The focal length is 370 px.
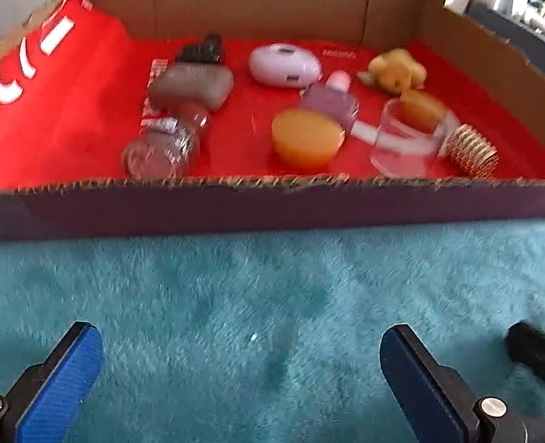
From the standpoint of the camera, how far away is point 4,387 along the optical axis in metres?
0.094

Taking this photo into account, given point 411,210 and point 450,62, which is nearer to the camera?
point 411,210

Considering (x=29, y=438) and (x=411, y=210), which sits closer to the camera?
(x=29, y=438)

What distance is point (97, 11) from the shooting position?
0.900 feet

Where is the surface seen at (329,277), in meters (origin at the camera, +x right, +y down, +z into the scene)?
(0.024, 0.023, 0.151)

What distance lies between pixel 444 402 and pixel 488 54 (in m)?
0.302

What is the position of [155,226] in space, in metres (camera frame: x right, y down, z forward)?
(-0.046, 0.002, 0.142)

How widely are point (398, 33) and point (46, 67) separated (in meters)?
0.341

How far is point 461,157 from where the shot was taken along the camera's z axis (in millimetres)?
213

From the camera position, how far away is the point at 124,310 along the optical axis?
126 millimetres

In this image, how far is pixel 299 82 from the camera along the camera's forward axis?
0.251 m

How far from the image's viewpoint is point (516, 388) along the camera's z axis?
12.1cm

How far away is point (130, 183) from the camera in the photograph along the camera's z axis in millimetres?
114

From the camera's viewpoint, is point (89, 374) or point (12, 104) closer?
point (89, 374)

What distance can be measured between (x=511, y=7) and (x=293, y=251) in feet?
5.406

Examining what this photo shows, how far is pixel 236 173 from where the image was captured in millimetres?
184

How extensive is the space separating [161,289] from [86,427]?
0.060 metres

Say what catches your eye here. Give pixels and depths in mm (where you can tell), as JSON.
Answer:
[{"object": "gold ribbed cylinder", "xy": [473, 150], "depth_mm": 205}, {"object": "grey stone", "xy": [191, 85], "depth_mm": 212}, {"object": "shallow cardboard box", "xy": [266, 208], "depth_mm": 141}, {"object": "clear glass", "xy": [408, 139]}, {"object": "yellow toy", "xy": [396, 68], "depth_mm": 267}, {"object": "orange disc", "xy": [307, 137], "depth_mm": 184}]
